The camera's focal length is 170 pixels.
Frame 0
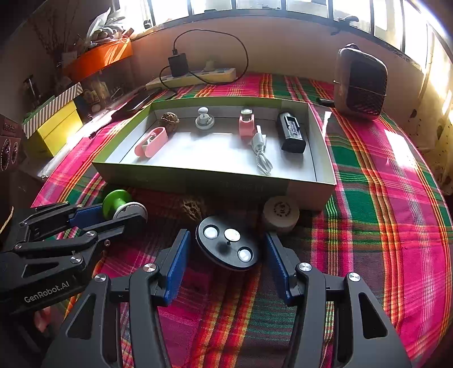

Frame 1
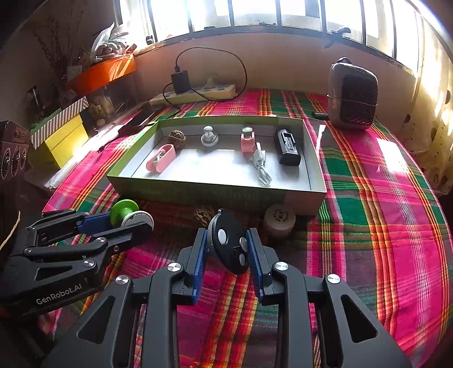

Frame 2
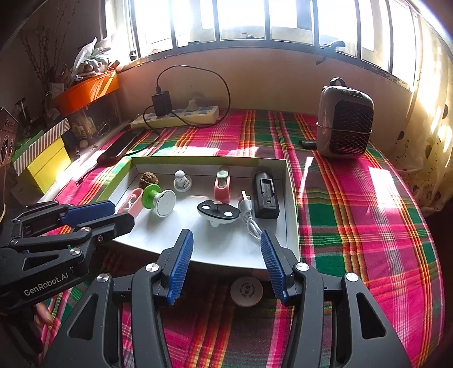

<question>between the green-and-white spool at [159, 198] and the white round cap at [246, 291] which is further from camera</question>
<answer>It would be the green-and-white spool.</answer>
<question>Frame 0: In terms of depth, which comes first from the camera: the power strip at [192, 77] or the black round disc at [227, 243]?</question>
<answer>The nearer one is the black round disc.</answer>
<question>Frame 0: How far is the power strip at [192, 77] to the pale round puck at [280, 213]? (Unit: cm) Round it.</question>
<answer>approx 42 centimetres</answer>
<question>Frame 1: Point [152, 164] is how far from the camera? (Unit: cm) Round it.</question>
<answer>About 23 centimetres.</answer>
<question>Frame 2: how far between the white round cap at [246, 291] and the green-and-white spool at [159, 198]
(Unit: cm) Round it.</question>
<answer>It comes to 13 centimetres.</answer>
